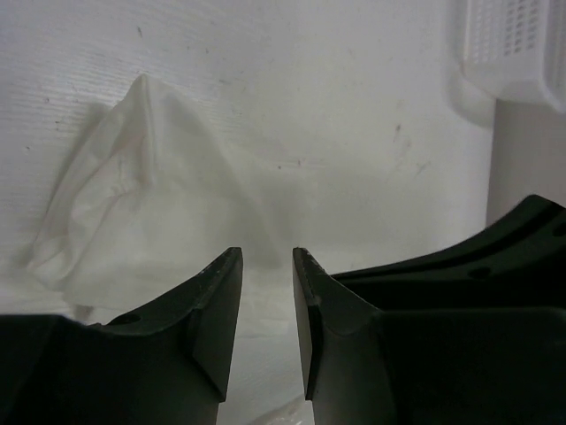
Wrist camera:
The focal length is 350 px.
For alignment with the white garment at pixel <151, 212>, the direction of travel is left.
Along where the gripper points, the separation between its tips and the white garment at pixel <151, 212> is 2 inches.
